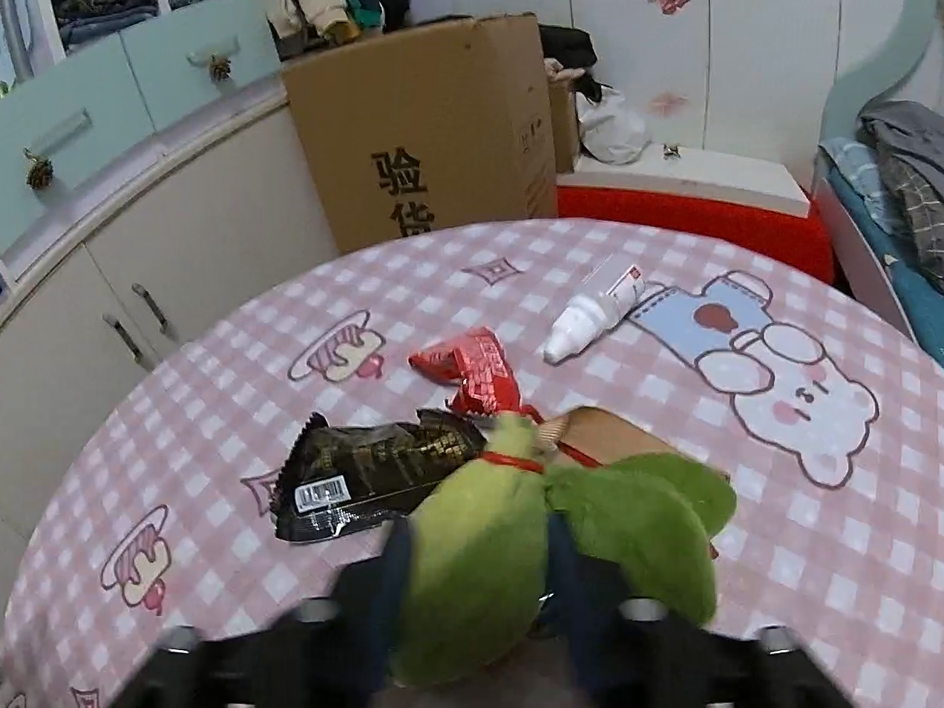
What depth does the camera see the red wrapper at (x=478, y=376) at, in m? 0.168 meters
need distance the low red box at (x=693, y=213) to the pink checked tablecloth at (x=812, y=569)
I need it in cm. 108.8 centimeters
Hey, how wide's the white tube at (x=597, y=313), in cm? 2.3 centimeters
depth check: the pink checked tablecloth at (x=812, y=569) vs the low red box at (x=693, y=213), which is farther the low red box
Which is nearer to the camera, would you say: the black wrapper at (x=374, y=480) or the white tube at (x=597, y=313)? the black wrapper
